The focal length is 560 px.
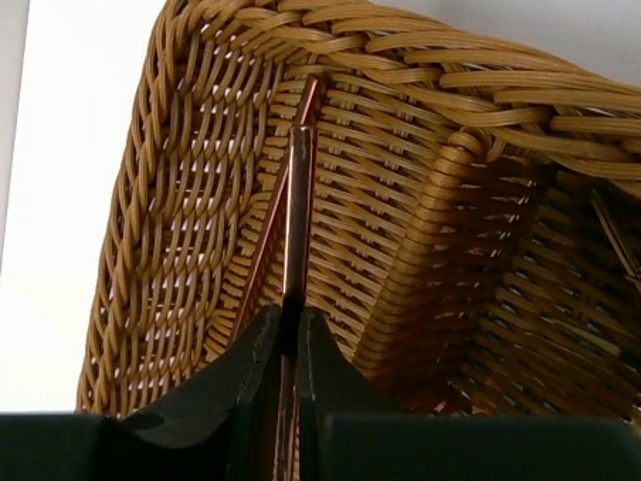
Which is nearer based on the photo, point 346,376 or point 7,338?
point 346,376

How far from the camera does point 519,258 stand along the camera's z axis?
0.167 metres

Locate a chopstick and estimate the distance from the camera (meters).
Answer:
(298, 200), 0.140 meters

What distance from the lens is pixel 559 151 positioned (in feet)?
0.356

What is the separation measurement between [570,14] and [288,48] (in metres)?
0.092

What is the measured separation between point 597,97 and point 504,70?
20 mm

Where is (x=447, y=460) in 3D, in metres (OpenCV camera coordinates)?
(0.007, 0.013, 0.032)

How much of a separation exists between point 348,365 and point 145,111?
14.1 cm

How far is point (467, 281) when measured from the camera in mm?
155

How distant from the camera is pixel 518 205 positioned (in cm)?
15.2

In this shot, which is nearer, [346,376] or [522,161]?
[346,376]

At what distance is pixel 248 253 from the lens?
249 mm

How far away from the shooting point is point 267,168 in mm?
231

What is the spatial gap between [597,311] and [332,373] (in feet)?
0.312

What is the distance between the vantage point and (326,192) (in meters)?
0.214

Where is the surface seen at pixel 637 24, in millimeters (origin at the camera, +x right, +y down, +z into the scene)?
(86, -58, 152)

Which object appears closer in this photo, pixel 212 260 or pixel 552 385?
pixel 552 385

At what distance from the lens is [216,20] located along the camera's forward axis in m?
0.177
